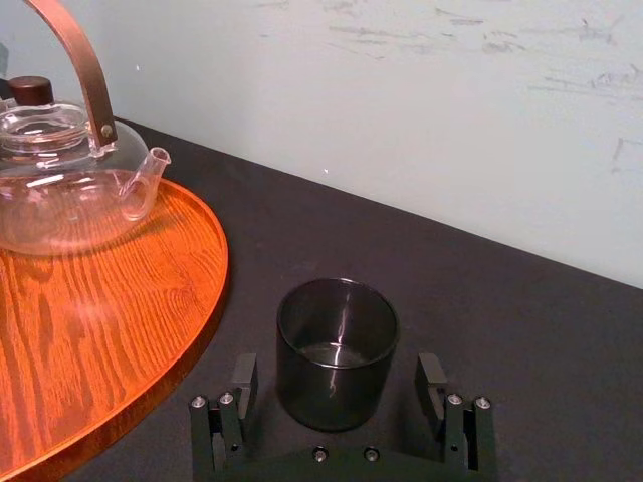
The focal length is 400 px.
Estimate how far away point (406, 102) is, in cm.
37.8
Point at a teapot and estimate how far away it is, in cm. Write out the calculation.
Location: (81, 176)
Endpoints: (85, 35), (85, 249)
Apparent size = 249 − 35 = 214 px
Real size ≈ 15.4 cm
Distance from the camera = focal length × real size ÷ apparent size = 400 × 15.4 ÷ 214 = 28.8 cm
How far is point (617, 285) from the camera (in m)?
0.35
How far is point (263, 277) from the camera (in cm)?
32.5
